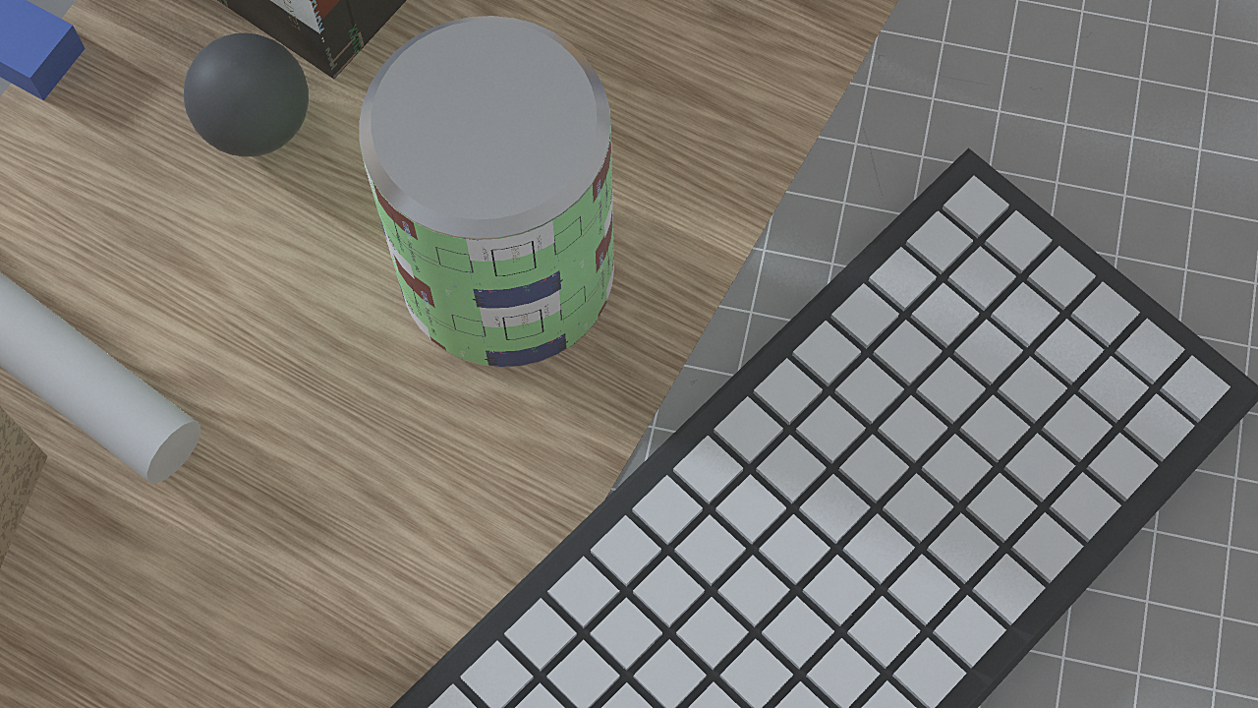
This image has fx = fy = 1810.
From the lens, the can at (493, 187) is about 0.520 m away.
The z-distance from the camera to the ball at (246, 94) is 0.612 m.
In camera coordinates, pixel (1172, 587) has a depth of 0.590 m.
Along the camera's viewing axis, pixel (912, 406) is 0.594 m out.
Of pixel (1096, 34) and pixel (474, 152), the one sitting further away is pixel (1096, 34).
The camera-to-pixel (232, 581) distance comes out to 0.590 m.
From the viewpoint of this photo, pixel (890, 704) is 0.559 m away.
